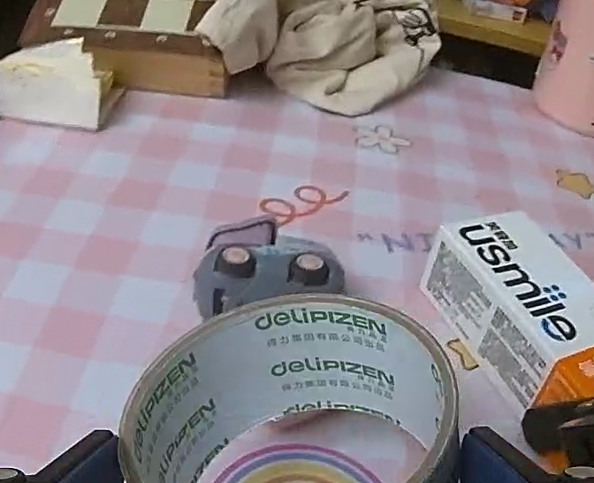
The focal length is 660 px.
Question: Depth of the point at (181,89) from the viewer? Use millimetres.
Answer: 456

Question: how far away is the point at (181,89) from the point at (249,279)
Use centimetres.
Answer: 23.6

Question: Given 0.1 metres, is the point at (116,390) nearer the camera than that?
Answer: no

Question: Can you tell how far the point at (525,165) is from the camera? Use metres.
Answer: 0.447

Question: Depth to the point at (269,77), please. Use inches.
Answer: 19.7

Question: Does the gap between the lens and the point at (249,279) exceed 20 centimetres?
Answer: yes

